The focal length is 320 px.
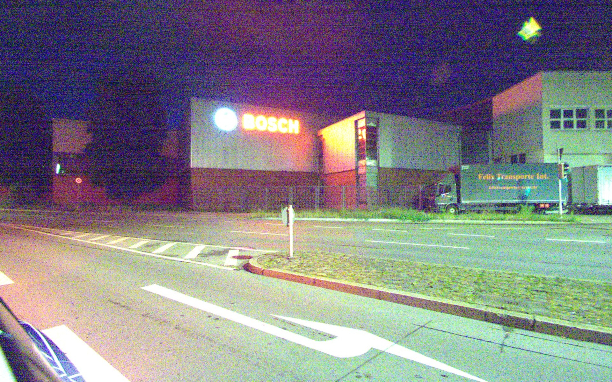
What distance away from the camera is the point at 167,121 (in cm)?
4033

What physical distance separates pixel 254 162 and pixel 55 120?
27614 millimetres

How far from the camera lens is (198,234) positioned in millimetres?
12526

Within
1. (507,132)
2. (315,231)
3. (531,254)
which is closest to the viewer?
(531,254)

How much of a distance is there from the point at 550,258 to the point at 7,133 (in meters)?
60.5

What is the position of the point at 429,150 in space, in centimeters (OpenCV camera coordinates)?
(1402, -424, 3464)

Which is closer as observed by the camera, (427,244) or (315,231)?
(427,244)

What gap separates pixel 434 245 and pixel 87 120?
135ft

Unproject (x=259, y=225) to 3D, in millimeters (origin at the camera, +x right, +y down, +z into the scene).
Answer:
(-2162, 1771, 16463)

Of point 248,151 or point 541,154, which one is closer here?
point 541,154

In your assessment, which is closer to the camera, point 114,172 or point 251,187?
point 251,187

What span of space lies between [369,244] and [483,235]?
199 inches

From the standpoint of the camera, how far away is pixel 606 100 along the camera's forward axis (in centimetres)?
2608

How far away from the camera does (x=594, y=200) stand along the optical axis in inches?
922

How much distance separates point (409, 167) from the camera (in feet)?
109

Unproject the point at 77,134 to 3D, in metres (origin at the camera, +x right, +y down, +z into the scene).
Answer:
(-29.80, -7.13, 42.32)

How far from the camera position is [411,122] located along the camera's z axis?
33.7 meters

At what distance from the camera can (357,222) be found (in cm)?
1771

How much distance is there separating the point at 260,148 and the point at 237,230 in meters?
24.0

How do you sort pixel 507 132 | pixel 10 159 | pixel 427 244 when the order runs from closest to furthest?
1. pixel 427 244
2. pixel 507 132
3. pixel 10 159

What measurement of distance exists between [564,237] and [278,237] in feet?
31.8

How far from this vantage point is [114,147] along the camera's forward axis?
36420 mm

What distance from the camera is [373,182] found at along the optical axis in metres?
31.5
